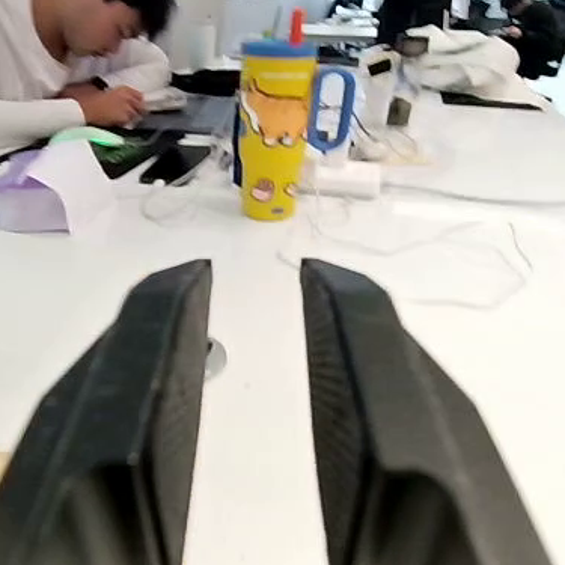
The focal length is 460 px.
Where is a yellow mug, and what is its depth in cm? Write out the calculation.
Location: (280, 77)
Opposite edges: (286, 217), (301, 46)
Apparent size = √((301 − 286)² + (217 − 46)²) = 172 px
Real size ≈ 19.9 cm
Depth = focal length × real size ÷ apparent size = 460 × 19.9 ÷ 172 = 53.2 cm
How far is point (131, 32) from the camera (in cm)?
103.4
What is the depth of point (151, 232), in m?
0.553
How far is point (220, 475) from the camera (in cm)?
27.0
